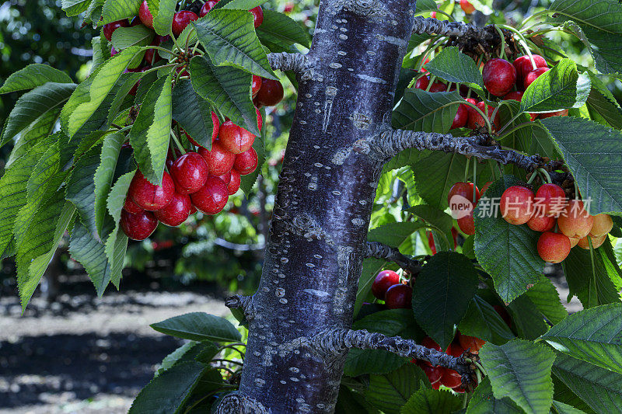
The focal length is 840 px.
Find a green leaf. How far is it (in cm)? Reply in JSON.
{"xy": [506, 247], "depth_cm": 50.6}
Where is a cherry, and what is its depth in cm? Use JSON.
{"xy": [151, 192], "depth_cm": 45.3}
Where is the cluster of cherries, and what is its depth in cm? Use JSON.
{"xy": [498, 87], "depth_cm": 57.0}
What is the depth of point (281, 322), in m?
0.523
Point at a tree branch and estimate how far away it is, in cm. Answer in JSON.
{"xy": [442, 144], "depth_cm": 49.9}
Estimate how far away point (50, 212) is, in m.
0.464
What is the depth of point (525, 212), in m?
0.492
